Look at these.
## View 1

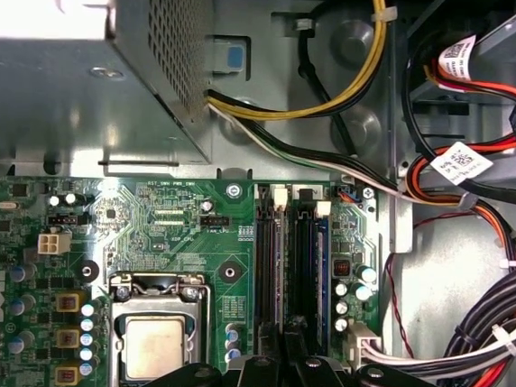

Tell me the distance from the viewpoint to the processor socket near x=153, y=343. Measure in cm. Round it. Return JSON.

{"value_cm": 18}

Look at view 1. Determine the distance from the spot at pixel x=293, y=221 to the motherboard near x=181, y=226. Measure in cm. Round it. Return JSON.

{"value_cm": 6}

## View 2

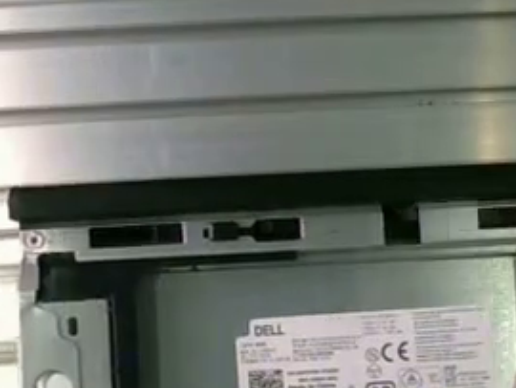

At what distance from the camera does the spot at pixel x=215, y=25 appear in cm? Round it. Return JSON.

{"value_cm": 40}

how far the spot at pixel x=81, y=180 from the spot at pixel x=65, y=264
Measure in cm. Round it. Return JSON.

{"value_cm": 18}

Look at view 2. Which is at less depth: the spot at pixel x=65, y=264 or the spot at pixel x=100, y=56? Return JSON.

{"value": "spot at pixel x=65, y=264"}

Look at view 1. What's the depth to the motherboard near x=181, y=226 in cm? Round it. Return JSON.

{"value_cm": 19}

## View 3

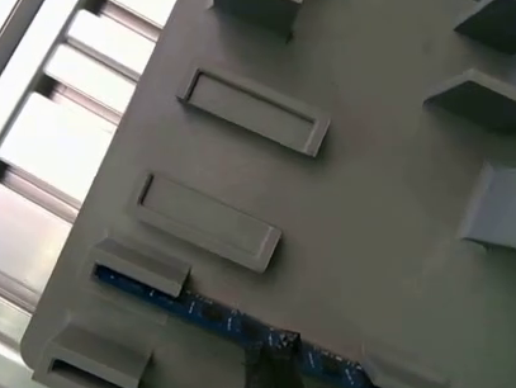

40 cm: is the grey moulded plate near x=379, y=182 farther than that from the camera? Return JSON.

{"value": false}

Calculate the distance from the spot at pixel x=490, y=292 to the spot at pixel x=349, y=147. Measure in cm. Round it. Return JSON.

{"value_cm": 8}

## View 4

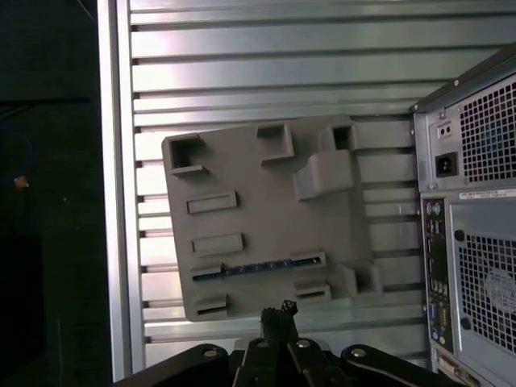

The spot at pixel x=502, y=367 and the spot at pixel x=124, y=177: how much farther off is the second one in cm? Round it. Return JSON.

{"value_cm": 11}

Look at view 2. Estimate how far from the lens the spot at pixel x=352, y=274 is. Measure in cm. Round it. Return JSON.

{"value_cm": 23}

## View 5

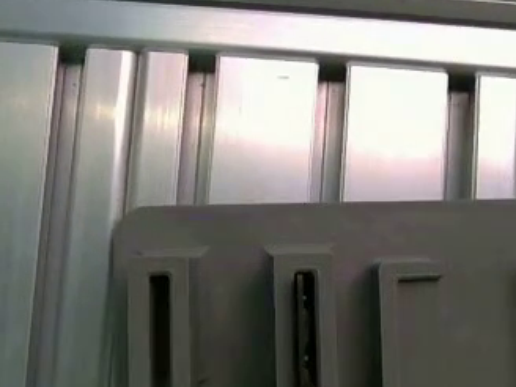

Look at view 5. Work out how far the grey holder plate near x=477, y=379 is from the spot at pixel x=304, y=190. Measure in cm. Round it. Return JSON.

{"value_cm": 7}

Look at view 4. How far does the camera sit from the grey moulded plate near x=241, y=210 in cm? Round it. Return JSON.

{"value_cm": 36}

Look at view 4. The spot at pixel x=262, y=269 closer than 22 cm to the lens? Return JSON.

{"value": false}

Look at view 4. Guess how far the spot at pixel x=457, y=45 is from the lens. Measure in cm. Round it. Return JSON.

{"value_cm": 38}

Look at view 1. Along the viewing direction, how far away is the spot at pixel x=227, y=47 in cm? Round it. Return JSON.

{"value_cm": 21}

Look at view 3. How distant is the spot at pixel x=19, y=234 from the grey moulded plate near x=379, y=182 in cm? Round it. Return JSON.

{"value_cm": 15}

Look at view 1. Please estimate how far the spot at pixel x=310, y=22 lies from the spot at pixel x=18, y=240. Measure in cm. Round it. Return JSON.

{"value_cm": 20}

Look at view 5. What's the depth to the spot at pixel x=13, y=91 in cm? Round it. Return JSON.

{"value_cm": 19}

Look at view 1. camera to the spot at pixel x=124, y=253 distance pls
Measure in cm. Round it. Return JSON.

{"value_cm": 19}

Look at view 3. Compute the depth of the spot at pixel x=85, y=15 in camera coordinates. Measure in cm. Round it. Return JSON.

{"value_cm": 20}

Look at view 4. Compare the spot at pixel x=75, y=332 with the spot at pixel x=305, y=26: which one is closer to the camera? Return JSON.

{"value": "spot at pixel x=305, y=26"}

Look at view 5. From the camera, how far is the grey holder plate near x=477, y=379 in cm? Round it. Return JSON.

{"value_cm": 17}

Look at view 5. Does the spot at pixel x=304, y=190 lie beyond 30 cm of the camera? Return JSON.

{"value": false}

